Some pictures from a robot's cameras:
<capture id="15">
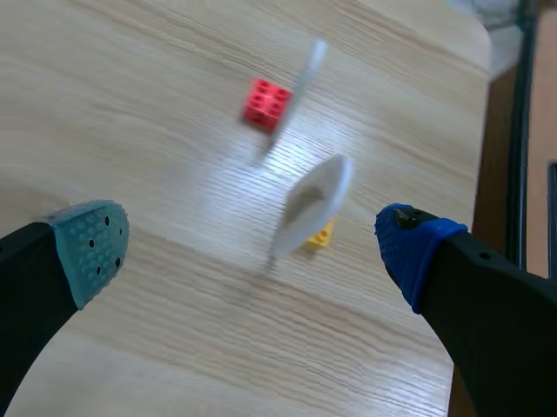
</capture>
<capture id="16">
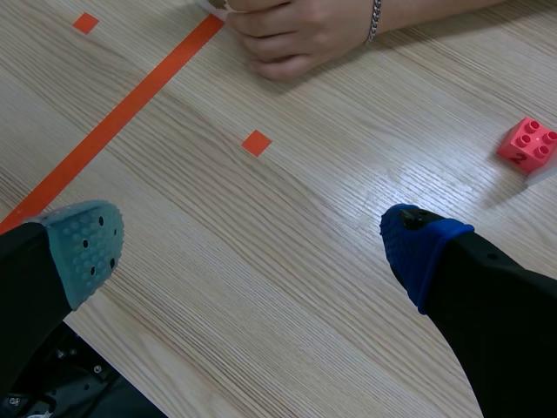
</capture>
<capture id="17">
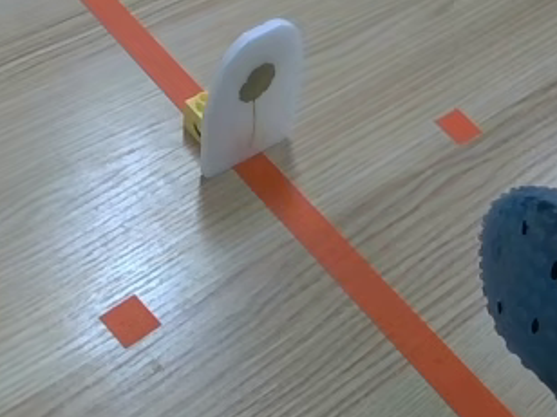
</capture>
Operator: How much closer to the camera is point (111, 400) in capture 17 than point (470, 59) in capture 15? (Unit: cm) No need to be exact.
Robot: 13 centimeters
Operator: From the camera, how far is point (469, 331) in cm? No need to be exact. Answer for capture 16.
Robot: 8 centimeters
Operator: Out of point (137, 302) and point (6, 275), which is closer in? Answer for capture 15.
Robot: point (6, 275)
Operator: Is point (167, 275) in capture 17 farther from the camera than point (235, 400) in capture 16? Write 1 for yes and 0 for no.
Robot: 1
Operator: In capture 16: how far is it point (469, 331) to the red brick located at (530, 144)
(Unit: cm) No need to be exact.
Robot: 27 centimeters
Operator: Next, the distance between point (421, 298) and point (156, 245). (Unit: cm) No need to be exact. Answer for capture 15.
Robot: 21 centimeters
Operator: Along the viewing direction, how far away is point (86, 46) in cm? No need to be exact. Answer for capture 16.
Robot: 32 centimeters
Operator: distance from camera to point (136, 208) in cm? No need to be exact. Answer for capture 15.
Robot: 26 centimeters
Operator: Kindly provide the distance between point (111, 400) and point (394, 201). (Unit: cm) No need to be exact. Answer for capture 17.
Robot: 17 centimeters
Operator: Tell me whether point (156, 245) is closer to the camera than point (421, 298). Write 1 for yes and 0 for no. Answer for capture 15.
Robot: 0
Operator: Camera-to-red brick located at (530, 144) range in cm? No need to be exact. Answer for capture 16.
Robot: 28 centimeters
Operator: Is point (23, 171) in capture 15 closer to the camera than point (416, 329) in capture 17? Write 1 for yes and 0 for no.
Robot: 1
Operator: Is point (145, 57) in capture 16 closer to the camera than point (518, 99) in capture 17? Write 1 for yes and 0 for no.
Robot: 1
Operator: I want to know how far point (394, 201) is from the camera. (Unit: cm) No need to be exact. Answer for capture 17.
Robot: 37 centimeters
